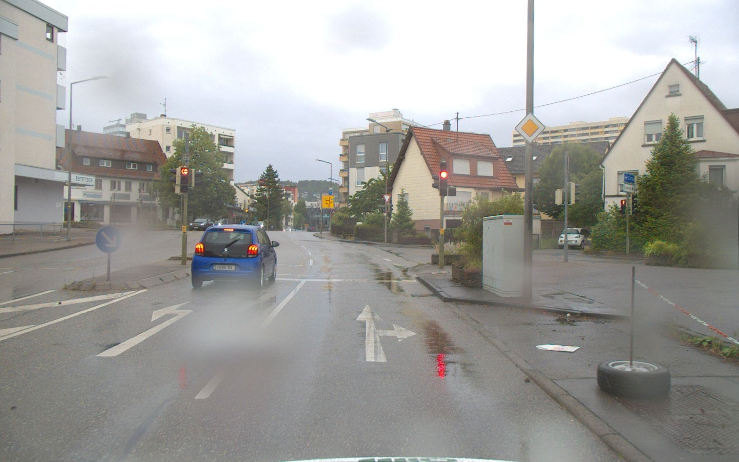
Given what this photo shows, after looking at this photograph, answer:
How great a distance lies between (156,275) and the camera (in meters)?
15.2

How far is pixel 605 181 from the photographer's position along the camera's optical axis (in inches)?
1556

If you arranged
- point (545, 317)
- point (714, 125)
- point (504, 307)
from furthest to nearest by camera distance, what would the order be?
1. point (714, 125)
2. point (504, 307)
3. point (545, 317)

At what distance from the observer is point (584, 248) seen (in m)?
37.3

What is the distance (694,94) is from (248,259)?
3197 cm

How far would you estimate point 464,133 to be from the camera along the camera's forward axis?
5387 cm

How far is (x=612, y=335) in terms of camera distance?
834cm

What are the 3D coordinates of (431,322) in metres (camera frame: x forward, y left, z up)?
(9.82, -0.89, -1.43)

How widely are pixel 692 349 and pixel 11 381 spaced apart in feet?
24.1

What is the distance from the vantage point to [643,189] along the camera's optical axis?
117 feet

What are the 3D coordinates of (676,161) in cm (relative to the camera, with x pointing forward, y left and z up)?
(3451, -1673, 348)

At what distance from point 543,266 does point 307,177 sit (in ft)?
196

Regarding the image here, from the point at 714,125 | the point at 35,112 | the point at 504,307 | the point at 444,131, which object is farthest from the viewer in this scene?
the point at 444,131

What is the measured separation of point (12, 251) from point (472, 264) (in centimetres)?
2057

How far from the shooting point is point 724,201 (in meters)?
35.1

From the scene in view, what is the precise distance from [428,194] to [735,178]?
71.5 feet

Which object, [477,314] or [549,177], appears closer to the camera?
[477,314]

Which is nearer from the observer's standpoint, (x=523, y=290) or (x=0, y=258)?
(x=523, y=290)

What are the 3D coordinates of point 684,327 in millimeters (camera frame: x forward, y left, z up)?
(8419, -4187, -1290)

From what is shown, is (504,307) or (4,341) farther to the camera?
(504,307)

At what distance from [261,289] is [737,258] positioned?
619 inches

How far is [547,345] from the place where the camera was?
768 cm

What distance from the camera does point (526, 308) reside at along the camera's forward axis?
11008 mm
